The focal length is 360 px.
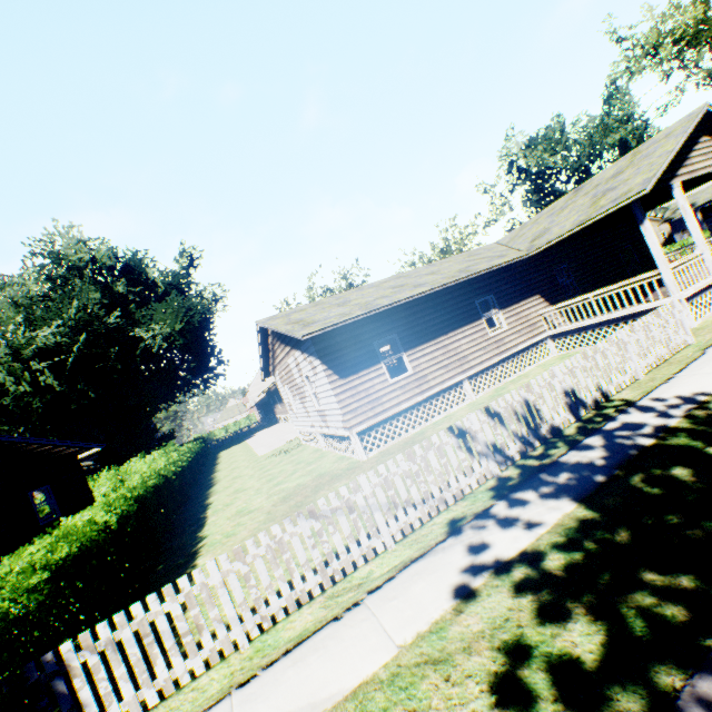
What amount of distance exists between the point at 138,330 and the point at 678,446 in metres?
40.5

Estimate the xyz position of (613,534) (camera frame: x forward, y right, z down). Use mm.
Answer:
(4062, 2939, 2038)

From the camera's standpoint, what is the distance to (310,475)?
42.5 feet

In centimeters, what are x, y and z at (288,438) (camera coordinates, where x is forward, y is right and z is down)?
(2644, -500, 615)

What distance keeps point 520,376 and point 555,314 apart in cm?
391

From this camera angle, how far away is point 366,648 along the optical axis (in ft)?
13.0

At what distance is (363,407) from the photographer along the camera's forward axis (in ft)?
40.2

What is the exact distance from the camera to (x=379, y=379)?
12.6 metres

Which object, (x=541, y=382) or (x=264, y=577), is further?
(x=541, y=382)

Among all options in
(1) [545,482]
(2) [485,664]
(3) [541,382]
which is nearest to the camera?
(2) [485,664]

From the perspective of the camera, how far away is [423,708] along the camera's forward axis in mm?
3047

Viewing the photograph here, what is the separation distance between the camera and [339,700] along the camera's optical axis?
3453mm

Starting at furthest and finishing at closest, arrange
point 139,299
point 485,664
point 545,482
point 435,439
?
1. point 139,299
2. point 435,439
3. point 545,482
4. point 485,664

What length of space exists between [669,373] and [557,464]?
4.31 meters

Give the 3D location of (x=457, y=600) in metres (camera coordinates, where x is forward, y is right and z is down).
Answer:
(4.08, 1.17, 2.80)

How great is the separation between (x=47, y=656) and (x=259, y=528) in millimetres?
5547

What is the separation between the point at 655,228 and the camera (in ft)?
171

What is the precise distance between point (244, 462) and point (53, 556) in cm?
1894

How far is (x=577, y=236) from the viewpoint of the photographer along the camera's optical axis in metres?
16.2

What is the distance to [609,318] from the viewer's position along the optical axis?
1302cm

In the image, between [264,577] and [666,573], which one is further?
[264,577]

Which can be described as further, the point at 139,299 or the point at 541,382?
the point at 139,299

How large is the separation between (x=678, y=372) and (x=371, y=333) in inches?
328
